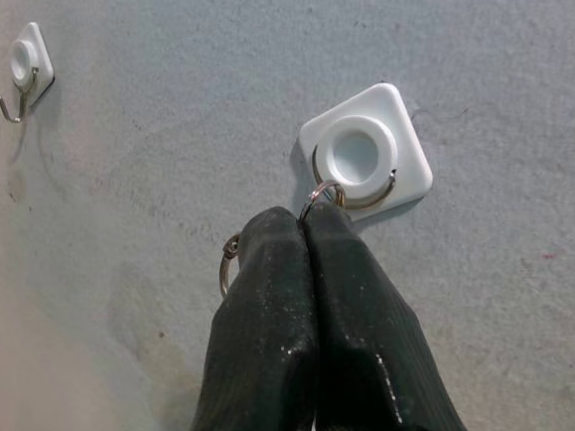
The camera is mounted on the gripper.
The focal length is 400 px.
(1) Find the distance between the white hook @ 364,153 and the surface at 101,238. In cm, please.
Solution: 17.0 cm
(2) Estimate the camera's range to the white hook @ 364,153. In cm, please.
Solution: About 13.0 cm from the camera.
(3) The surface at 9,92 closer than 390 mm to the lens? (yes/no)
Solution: Yes.
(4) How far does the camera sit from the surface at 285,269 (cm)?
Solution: Its depth is about 6.7 cm.
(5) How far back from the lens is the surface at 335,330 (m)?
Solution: Close to 0.061 m.
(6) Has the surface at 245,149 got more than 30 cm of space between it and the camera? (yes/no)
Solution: No.
